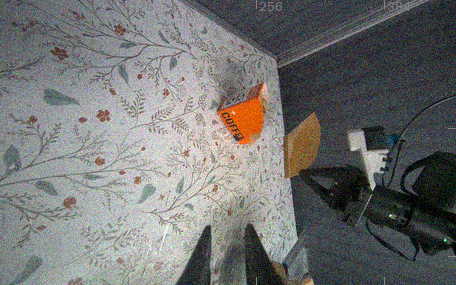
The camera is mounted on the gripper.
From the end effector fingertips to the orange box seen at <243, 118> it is 29.5 cm.
